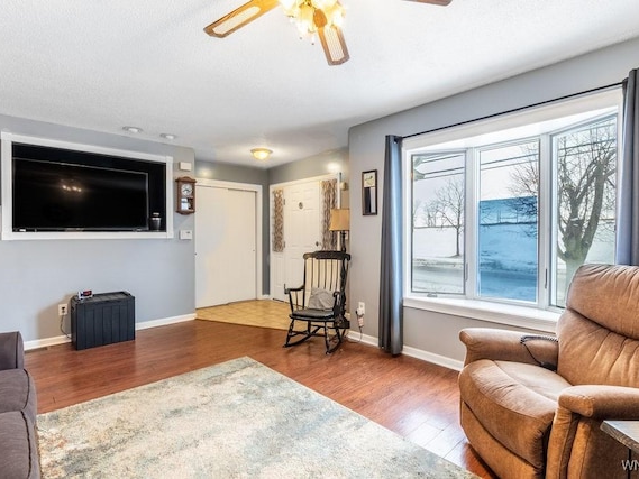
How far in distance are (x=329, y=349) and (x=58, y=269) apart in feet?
9.98

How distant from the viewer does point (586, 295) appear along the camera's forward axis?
1.92 m

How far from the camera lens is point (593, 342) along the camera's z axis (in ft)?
5.92

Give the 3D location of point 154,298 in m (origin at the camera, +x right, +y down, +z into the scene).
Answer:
(-2.11, 0.76, 4.44)

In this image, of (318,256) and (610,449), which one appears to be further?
(318,256)

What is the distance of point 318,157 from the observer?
16.7 ft

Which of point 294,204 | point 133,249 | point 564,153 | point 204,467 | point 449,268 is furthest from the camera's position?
point 294,204

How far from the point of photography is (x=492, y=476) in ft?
5.37

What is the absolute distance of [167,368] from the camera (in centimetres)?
301

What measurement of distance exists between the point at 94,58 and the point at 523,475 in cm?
336

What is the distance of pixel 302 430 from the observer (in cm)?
202

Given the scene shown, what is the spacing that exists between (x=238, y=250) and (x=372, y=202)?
3032 mm

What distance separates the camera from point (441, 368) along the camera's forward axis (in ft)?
9.75

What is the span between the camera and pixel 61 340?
379cm

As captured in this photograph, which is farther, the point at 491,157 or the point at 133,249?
the point at 133,249

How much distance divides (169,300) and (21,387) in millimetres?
2936

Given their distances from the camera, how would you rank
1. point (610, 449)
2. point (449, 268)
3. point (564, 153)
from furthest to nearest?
1. point (449, 268)
2. point (564, 153)
3. point (610, 449)

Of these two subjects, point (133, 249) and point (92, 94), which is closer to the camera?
point (92, 94)

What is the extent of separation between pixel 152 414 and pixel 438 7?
2.91 meters

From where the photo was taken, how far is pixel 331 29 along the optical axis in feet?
5.45

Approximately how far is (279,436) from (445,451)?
3.02ft

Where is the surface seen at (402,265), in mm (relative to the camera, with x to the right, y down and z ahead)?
(821, 253, 3343)

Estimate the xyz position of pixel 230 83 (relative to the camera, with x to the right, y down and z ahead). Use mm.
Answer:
(-690, -1222, 2694)
